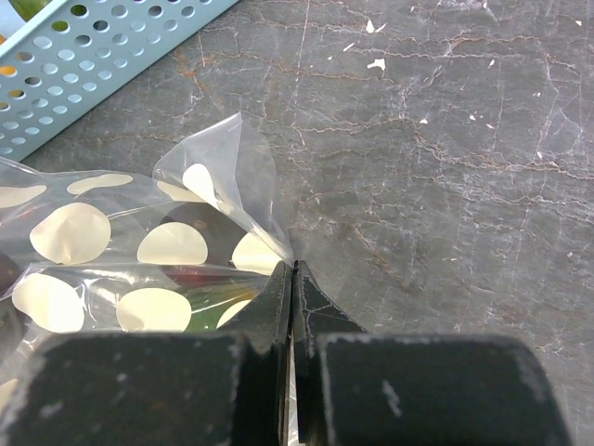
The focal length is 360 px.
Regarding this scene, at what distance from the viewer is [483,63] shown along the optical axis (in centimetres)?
20.6

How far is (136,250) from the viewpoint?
16.6 centimetres

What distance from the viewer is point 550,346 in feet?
0.620

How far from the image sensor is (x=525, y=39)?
0.200 m

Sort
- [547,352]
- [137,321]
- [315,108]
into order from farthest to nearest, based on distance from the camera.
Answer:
[315,108]
[547,352]
[137,321]

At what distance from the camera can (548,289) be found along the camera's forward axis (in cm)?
19.1

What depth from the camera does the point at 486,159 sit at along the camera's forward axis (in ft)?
0.664

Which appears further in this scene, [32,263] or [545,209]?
[545,209]

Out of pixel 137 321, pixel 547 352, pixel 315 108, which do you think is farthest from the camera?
pixel 315 108

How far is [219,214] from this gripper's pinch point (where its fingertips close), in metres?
0.046

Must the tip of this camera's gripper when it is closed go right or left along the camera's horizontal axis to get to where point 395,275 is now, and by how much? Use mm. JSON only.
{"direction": "right", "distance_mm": 60}

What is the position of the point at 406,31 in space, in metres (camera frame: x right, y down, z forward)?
(0.067, -0.117, 0.218)

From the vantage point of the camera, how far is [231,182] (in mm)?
175

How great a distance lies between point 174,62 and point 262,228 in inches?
6.61

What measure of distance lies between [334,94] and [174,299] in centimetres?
15.5

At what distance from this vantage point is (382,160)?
0.716 ft

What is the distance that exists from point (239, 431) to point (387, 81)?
0.221 metres

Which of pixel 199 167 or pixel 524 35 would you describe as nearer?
pixel 199 167

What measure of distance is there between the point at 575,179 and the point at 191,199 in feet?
0.654

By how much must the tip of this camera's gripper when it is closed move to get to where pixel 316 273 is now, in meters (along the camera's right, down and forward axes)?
(0.014, 0.014, 0.076)

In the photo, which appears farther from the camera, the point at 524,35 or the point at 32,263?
the point at 524,35

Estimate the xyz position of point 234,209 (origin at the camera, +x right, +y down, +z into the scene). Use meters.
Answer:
(-0.029, -0.007, 0.168)

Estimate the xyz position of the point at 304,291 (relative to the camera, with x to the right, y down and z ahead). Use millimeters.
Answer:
(2, 20, 108)

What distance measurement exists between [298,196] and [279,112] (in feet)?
0.188

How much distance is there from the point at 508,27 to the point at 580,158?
0.083m

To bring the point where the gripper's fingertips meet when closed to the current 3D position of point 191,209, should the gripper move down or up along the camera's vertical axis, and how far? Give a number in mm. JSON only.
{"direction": "up", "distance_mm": 24}

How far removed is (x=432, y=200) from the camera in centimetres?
20.9
